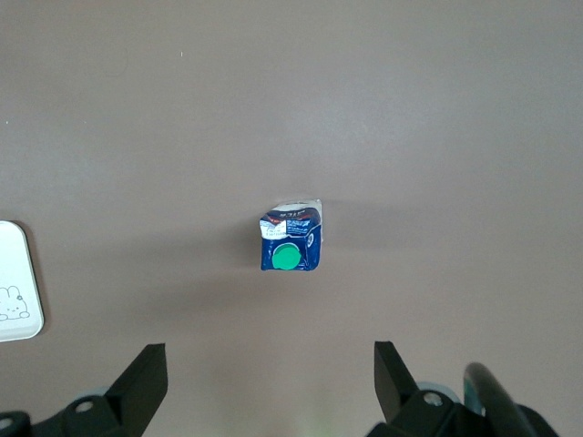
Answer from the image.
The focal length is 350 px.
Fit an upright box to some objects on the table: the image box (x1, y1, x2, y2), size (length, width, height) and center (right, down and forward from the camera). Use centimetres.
- blue milk carton: [260, 199, 322, 270]; [7.8, 7.4, 20.5]; [0.4, 1.4, 52.3] cm

